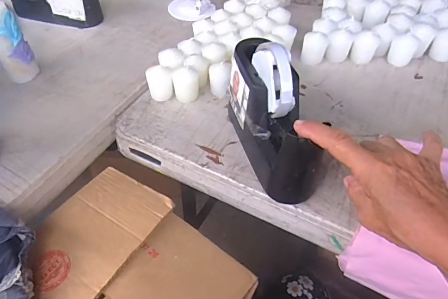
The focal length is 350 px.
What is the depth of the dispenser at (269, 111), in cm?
39.8
